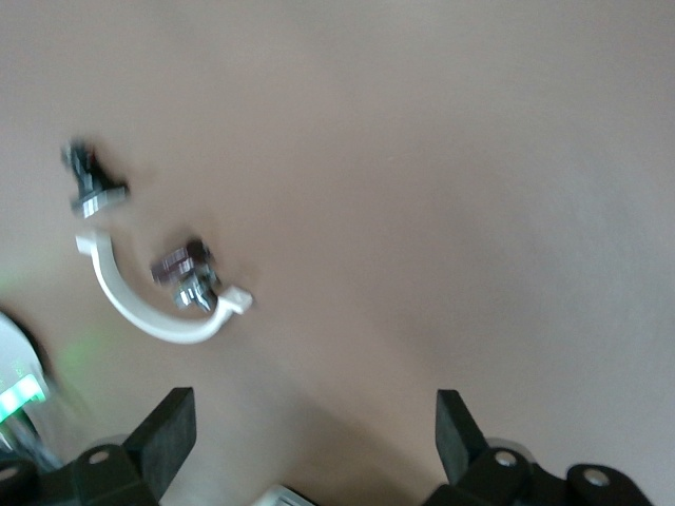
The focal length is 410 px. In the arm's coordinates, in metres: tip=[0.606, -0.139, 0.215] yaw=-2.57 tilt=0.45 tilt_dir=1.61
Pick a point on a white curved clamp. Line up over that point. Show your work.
White curved clamp: at (172, 329)
Spot straight below the gripper: (387, 217)
Error right in the image ~ -0.243 m
Error up in the image ~ -0.153 m
Image right, in the arm's axes = (cos(yaw), sin(yaw)) = (cos(-2.57), sin(-2.57)) = (-0.841, -0.541)
Image up, in the arm's axes = (-sin(yaw), cos(yaw)) = (0.541, -0.841)
Move = error right * image right + error up * image up = -0.243 * (-0.841, -0.541) + (-0.153) * (0.541, -0.841) = (0.122, 0.260) m
New position = tip + move = (0.606, -0.139) + (0.122, 0.260) = (0.728, 0.121) m
Length of the move = sqrt(0.122**2 + 0.260**2) = 0.287 m
Lined up before moving (within 0.02 m)? 0.287 >= 0.02, so no
